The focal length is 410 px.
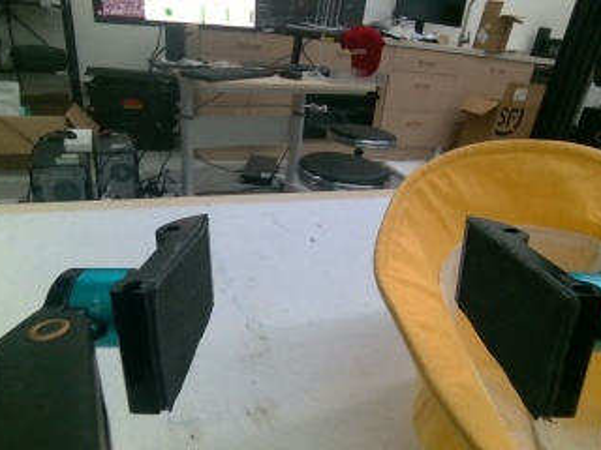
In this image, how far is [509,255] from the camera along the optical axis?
0.276 feet

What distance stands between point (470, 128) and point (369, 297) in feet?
10.562

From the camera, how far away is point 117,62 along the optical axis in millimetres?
2768

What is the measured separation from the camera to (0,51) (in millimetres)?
2477

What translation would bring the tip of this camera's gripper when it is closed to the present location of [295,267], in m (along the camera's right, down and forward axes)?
(-0.013, 0.027, 0.224)

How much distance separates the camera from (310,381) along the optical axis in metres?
0.228

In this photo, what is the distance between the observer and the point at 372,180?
1319 millimetres

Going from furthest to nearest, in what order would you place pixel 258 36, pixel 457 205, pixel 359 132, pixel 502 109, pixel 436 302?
pixel 502 109 > pixel 258 36 > pixel 359 132 > pixel 457 205 > pixel 436 302

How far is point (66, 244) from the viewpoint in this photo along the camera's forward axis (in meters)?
0.331

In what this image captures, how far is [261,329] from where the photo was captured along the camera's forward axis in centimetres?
26.4

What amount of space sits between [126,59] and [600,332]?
3197 mm

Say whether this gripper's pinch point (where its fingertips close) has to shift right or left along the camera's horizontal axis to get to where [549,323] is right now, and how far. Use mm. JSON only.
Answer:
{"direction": "right", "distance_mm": 35}

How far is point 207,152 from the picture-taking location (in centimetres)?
267.2

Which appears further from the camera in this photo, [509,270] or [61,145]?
[61,145]

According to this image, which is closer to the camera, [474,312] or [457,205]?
[474,312]

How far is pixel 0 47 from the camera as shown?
100.39 inches

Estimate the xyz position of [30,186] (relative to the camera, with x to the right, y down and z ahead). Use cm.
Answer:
(-89.1, -12.8, 133.2)

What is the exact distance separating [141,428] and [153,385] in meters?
0.144

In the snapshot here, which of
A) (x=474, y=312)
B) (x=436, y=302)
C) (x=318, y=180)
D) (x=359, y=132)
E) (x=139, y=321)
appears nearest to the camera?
(x=139, y=321)

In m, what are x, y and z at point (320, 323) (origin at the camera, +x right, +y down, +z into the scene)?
(0.013, 0.067, 0.276)

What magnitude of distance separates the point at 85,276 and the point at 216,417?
148 millimetres

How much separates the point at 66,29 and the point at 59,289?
10.093 feet

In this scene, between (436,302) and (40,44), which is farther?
(40,44)

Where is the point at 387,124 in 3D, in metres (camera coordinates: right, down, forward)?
(0.649, -0.748, 3.036)

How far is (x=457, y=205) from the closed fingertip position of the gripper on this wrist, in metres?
0.114

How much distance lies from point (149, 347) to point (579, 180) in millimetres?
225

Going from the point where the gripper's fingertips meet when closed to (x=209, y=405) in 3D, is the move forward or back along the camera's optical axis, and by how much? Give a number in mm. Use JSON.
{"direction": "forward", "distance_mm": 92}
